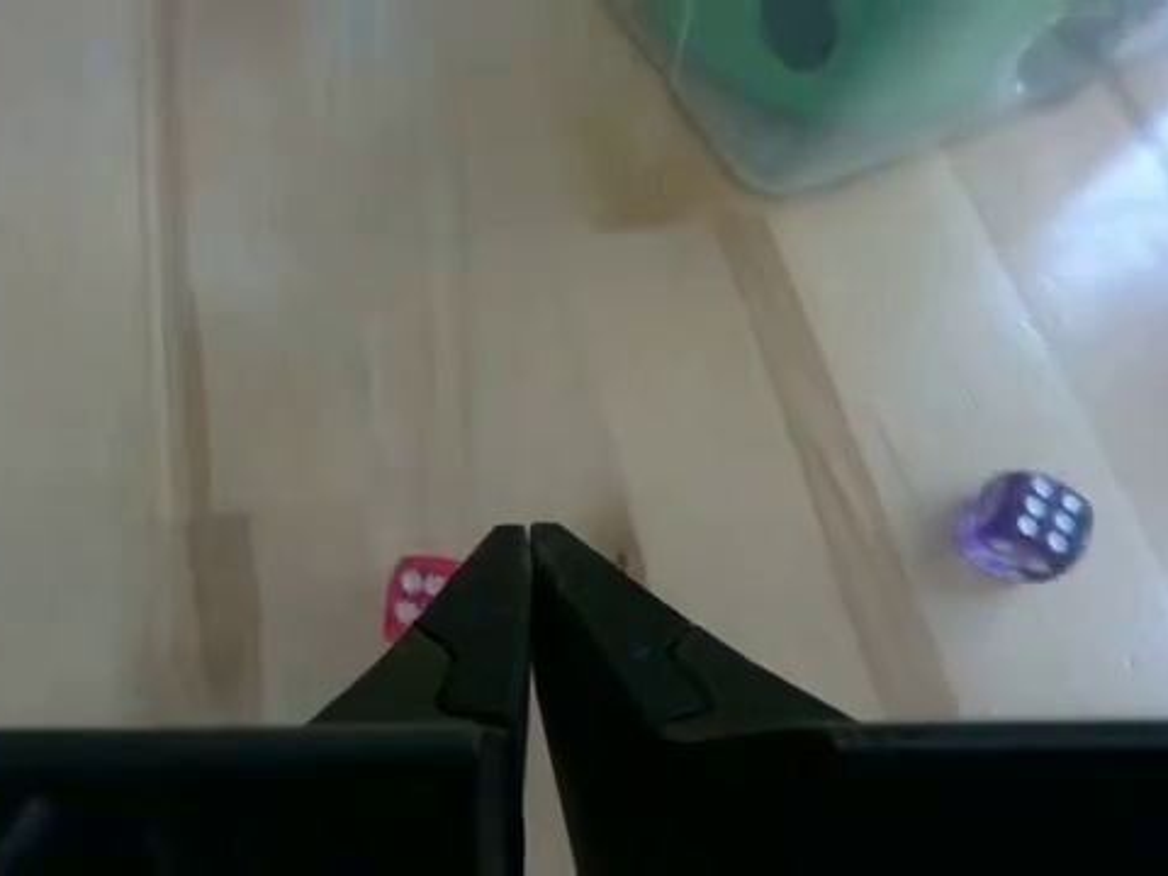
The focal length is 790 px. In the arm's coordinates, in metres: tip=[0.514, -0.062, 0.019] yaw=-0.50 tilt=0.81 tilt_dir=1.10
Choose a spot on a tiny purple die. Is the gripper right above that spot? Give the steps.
Tiny purple die: at (1025, 524)
Spot straight below the gripper: (536, 606)
Gap right in the image ≈ 0.077 m
Gap up in the image ≈ 0.009 m
Image right, in the arm's axes = (cos(yaw), sin(yaw)) = (cos(-0.50), sin(-0.50)) = (0.878, -0.479)
Image up, in the arm's axes = (-sin(yaw), cos(yaw)) = (0.479, 0.878)
Move = gap right × image right + gap up × image up = 0.077 × (0.878, -0.479) + 0.009 × (0.479, 0.878) = (0.072, -0.029) m
Goal = tip + move = (0.514, -0.062) + (0.072, -0.029) = (0.586, -0.091) m
Distance to move = √(0.072² + (-0.029)²) = 0.078 m
Lined up (within 0.02 m)? 0.078 ≥ 0.02, so no
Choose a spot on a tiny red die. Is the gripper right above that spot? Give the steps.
Tiny red die: at (419, 573)
Spot straight below the gripper: (536, 606)
Gap right in the image ≈ -0.019 m
Gap up in the image ≈ 0.004 m
Image right, in the arm's axes = (cos(yaw), sin(yaw)) = (cos(-0.50), sin(-0.50)) = (0.878, -0.479)
Image up, in the arm's axes = (-sin(yaw), cos(yaw)) = (0.479, 0.878)
Move = gap right × image right + gap up × image up = -0.019 × (0.878, -0.479) + 0.004 × (0.479, 0.878) = (-0.015, 0.013) m
Goal = tip + move = (0.514, -0.062) + (-0.015, 0.013) = (0.499, -0.049) m
Distance to move = √((-0.015)² + 0.013²) = 0.01985 m
Lined up (within 0.02 m)? 0.01985 < 0.02, so yes
